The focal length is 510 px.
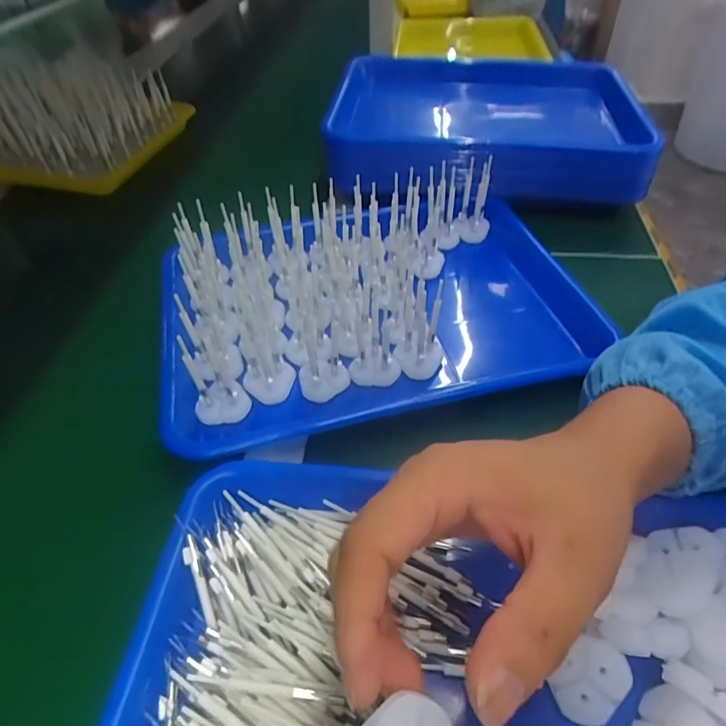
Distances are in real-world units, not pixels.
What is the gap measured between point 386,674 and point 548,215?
0.49 meters

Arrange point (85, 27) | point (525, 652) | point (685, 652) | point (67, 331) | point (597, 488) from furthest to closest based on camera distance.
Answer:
1. point (85, 27)
2. point (67, 331)
3. point (685, 652)
4. point (597, 488)
5. point (525, 652)

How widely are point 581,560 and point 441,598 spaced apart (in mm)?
122

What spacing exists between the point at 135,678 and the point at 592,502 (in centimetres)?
22.0

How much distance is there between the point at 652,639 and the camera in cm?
23.5

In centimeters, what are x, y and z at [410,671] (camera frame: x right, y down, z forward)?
(1.7, 10.9, 18.0)

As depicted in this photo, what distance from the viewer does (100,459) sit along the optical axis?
0.74m

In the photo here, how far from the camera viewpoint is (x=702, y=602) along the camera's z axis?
0.797 feet

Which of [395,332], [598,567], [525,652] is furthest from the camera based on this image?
[395,332]

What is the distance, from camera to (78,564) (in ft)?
2.34

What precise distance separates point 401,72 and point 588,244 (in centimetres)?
31.7

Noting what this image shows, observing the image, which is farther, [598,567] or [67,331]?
[67,331]

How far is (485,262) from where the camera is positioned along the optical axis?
1.612 feet

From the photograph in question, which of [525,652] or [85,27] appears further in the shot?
[85,27]

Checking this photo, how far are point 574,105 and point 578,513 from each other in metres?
0.66

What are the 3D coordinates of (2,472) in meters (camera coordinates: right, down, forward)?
(-0.503, 0.153, 0.708)

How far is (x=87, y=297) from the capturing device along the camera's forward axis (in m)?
0.74

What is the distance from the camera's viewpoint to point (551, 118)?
66.8cm

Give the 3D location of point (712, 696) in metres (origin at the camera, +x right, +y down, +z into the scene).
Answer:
(0.149, 0.142, 0.216)

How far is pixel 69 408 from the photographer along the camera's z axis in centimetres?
73.6

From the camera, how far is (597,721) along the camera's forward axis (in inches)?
8.94

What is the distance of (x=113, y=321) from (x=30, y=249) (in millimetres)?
139
